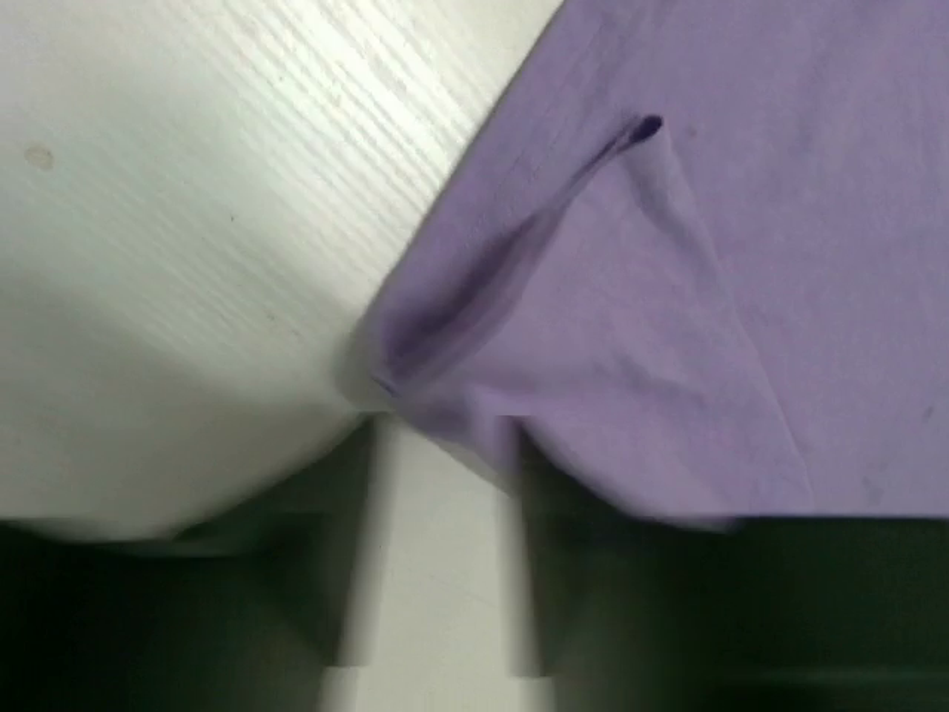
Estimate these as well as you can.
### what sideways move puts the gripper in line with the lavender cloth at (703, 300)? No need to be exact.
It comes to 10 cm right.

### How far should the end effector advance along its axis to be level with the lavender cloth? No need to be exact.
Something like 8 cm.

